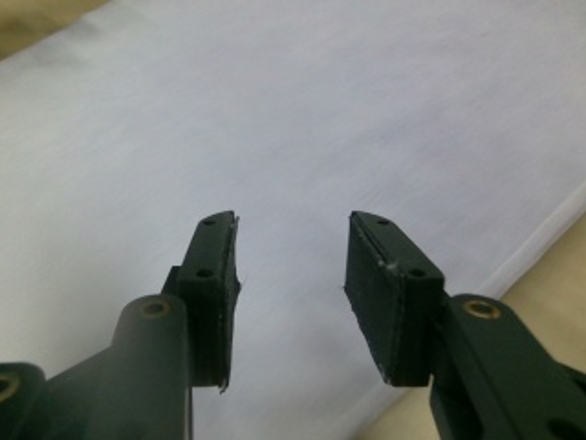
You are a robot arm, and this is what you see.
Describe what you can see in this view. Two dark gripper fingers reach in from the bottom of the view, held apart with nothing between them. Beyond them a white sheet lies spread out and fills most of the scene. A tan or yellowish surface shows at the upper left and lower right corners.
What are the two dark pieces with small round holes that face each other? Your gripper's fingers
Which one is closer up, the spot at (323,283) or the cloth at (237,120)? The spot at (323,283).
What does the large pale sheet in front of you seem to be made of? Fabric, by the look of it
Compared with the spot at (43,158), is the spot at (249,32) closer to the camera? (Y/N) N.
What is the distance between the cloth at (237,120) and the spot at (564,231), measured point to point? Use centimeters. 16.4cm.
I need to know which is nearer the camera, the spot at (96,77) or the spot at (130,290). The spot at (130,290).
